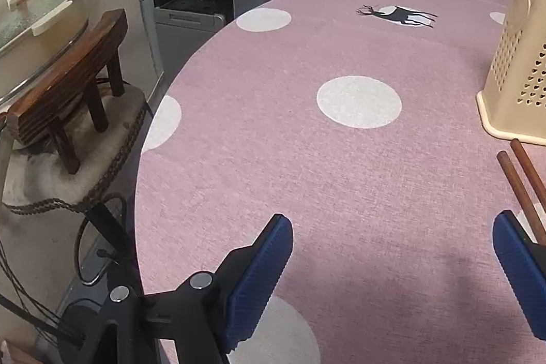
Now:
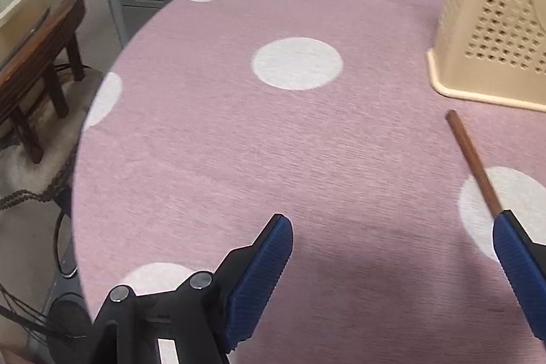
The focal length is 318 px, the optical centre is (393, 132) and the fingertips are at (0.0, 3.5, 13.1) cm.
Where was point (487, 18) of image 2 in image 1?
[538, 69]
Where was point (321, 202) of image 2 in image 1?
[396, 234]
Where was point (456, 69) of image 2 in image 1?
[507, 113]
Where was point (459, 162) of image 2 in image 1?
[511, 198]
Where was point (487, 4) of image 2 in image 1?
[539, 58]
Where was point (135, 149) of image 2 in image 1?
[204, 177]
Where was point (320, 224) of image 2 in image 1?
[397, 253]
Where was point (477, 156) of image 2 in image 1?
[525, 193]
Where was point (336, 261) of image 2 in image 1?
[412, 287]
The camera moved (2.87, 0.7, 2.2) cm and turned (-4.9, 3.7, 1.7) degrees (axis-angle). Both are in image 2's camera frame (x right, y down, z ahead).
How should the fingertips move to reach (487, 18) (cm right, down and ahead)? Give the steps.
Same point in image 1: (538, 69)
Lens distortion: too large to triangulate
Depth ≈ 18.7 cm
Right of the camera ≈ 6.0 cm
Down from the camera ≈ -7.3 cm
Offset = (right, down, depth) - fingertips = (6.0, -7.3, 18.7) - (0.0, 3.5, 13.1) = (6.0, -10.8, 5.6) cm
Would the fingertips close on that exact spot? no
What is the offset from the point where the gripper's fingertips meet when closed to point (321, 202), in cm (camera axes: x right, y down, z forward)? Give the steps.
Same point in image 1: (396, 234)
Lens distortion: small
Without the rotation = (396, 234) rotated by (4.9, -3.7, -1.7) degrees = (378, 205)
Parallax in x = 378 - 321 = 57 px
Pixels from centre = 378 - 393 = -15 px
Depth = (focal length * move right - pixels from centre * move ahead) / parallax = (318 * 2.87 - (-15) * 2.2) / 57 = (912.66 - (-33)) / 57 = 945.66 / 57 = 16.6 cm
Right of the camera ≈ -3.9 cm
Down from the camera ≈ 3.8 cm
Offset = (right, down, depth) - fingertips = (-3.9, 3.8, 16.6) - (0.0, 3.5, 13.1) = (-3.9, 0.3, 3.5) cm
Would the fingertips close on that exact spot? no
